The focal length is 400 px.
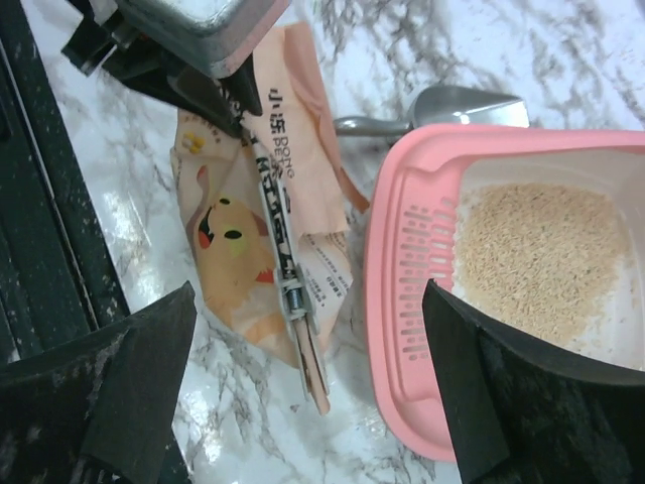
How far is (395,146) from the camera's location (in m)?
0.333

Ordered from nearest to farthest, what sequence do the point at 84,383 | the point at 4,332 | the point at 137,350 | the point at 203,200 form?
1. the point at 84,383
2. the point at 137,350
3. the point at 203,200
4. the point at 4,332

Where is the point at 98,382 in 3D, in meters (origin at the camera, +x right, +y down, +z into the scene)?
(-0.049, 0.030, 0.084)

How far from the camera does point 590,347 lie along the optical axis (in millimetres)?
424

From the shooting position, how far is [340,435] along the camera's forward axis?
37.6 cm

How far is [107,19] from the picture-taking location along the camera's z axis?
15.1 centimetres

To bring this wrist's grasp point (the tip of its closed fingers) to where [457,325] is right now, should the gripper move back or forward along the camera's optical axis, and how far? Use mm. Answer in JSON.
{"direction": "back", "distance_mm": 37}

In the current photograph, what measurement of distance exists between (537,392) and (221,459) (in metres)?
0.359

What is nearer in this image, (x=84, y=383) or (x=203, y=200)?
(x=84, y=383)

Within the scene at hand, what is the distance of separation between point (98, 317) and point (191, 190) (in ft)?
0.555

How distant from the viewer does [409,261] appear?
1.021 ft

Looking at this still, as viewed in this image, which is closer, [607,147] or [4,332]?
[607,147]

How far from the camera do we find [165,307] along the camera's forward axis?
121 mm

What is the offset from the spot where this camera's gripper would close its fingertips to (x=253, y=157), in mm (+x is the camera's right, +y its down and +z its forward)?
(-41, -76, 108)

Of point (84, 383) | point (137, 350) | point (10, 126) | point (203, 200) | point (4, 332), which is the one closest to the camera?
point (84, 383)

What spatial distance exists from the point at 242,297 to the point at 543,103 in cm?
42.3

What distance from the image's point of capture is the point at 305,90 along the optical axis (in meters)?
0.302

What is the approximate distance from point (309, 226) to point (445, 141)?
0.132m

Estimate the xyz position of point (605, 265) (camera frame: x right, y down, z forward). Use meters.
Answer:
(0.311, 0.024, 0.435)

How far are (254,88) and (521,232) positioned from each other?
31.3cm

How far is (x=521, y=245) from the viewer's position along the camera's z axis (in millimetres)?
410

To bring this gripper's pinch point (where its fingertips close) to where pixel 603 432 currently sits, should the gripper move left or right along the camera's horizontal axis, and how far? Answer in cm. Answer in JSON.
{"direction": "right", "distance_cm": 4.5}

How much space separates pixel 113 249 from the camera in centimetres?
37.2

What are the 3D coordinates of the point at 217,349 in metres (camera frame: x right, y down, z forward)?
(-0.102, 0.099, 0.372)

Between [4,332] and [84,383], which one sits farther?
[4,332]

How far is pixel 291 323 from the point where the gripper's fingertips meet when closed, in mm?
102

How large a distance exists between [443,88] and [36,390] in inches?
17.12
